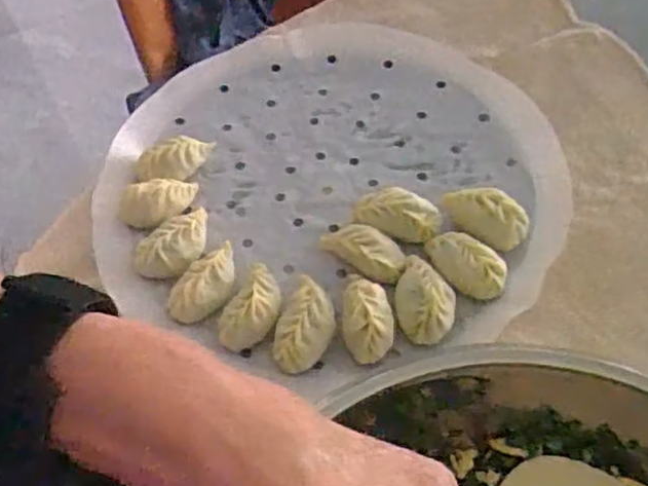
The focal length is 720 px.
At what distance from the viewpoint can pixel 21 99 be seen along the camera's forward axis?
5.617 feet

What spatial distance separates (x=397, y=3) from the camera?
0.548 m

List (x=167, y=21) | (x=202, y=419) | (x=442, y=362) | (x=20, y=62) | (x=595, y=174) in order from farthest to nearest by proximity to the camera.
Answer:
(x=20, y=62)
(x=167, y=21)
(x=595, y=174)
(x=442, y=362)
(x=202, y=419)

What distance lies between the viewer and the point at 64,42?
1649 mm

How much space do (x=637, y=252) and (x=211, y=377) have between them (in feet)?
1.034

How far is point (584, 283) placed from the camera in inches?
16.13

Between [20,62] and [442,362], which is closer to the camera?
[442,362]

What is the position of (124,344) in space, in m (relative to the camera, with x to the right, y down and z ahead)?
(-0.054, 0.027, 0.193)

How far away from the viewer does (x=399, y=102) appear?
501 mm

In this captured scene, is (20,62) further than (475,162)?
Yes

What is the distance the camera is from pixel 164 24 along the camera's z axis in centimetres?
97.3

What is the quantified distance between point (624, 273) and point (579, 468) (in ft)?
0.447

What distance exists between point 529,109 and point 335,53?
0.471ft

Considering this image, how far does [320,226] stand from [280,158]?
65 millimetres

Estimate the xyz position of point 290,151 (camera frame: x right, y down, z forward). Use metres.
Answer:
(-0.023, -0.061, 0.483)

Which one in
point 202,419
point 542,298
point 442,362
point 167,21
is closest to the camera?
point 202,419

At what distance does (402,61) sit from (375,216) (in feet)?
0.507

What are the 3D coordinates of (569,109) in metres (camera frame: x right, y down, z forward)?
(0.167, -0.091, 0.491)

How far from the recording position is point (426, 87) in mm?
503

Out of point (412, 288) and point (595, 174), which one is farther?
point (595, 174)

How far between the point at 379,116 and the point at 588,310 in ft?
0.628

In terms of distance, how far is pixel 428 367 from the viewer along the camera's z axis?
302mm

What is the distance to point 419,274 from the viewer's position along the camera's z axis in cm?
40.2
